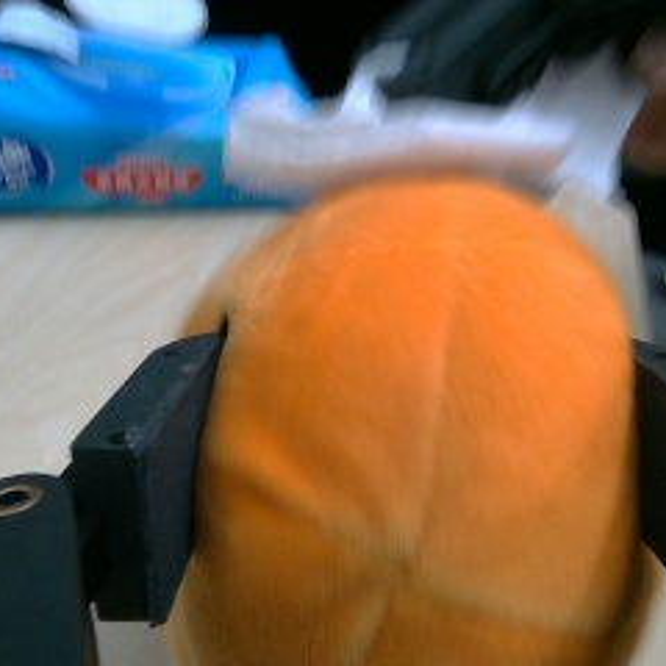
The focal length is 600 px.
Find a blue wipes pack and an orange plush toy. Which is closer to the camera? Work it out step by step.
Blue wipes pack: pixel (84, 126), depth ≈ 29.1 cm
Orange plush toy: pixel (417, 492), depth ≈ 7.1 cm
Depths: 7.1 < 29.1
Closer: orange plush toy
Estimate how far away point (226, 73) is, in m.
0.358
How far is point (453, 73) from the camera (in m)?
0.115
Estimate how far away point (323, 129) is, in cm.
11.5
